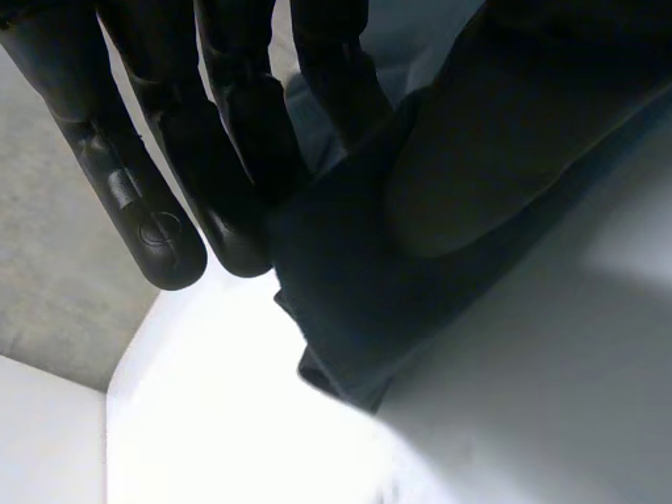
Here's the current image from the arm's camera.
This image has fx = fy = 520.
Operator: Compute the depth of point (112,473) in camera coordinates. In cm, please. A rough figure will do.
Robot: Estimated at 55 cm.
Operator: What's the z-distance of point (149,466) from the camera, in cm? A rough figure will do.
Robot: Its depth is about 48 cm.
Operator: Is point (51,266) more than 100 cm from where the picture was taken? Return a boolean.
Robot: False
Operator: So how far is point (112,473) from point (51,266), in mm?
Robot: Estimated: 286 mm.
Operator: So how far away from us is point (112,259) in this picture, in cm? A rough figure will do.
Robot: Approximately 70 cm.
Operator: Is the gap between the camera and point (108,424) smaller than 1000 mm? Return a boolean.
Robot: True
